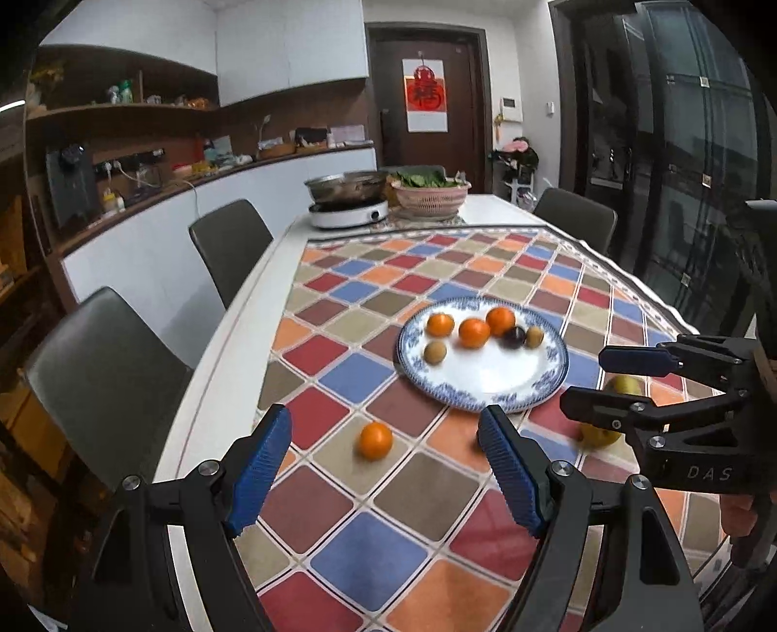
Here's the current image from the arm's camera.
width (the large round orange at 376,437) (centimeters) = 3
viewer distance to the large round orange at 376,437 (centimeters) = 25
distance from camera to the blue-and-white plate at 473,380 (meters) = 0.32
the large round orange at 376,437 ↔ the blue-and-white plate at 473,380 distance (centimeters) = 13
